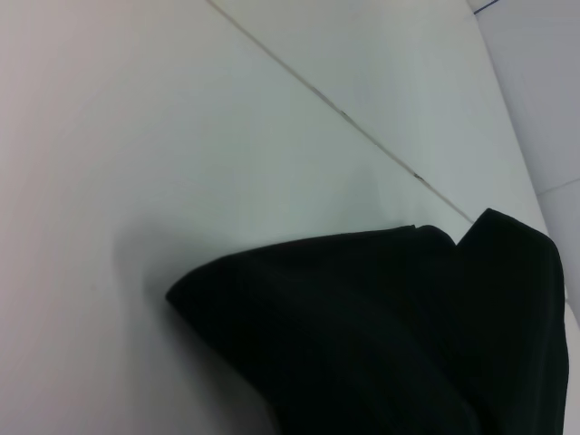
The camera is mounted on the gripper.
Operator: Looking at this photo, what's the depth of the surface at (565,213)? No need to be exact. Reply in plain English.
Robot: The surface at (565,213) sits about 812 millimeters away.
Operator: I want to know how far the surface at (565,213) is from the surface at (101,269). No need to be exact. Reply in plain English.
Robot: I'd say 793 millimeters.
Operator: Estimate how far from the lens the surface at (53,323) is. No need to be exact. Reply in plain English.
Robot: Around 153 millimeters.
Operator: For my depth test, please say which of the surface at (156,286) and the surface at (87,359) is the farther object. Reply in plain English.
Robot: The surface at (156,286), it's more distant.
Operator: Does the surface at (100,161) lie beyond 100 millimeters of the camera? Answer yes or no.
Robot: Yes.
